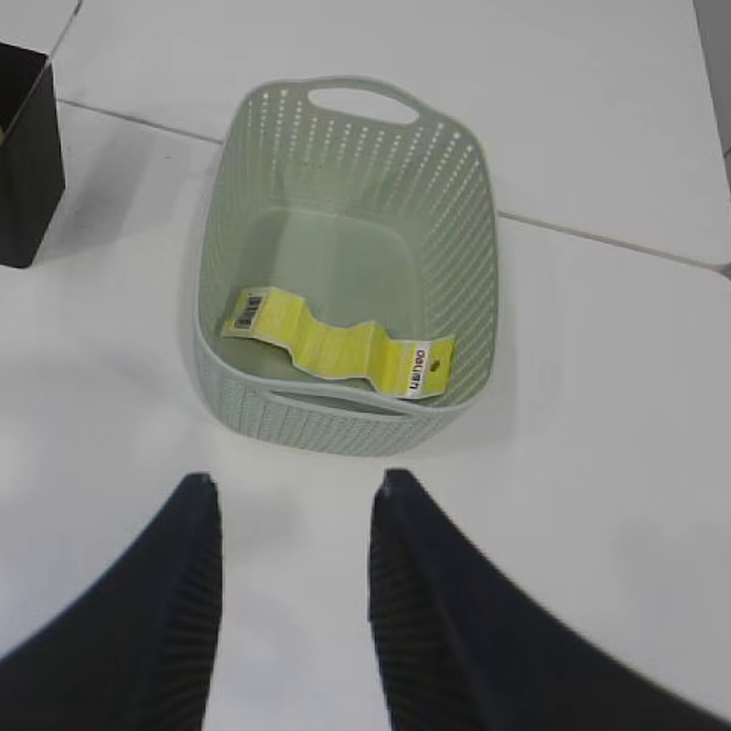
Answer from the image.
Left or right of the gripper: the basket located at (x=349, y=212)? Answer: Right
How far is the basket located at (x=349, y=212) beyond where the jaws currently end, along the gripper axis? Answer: 399 millimetres
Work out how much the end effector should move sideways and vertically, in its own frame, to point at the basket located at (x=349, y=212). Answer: Right 46 millimetres / down 61 millimetres
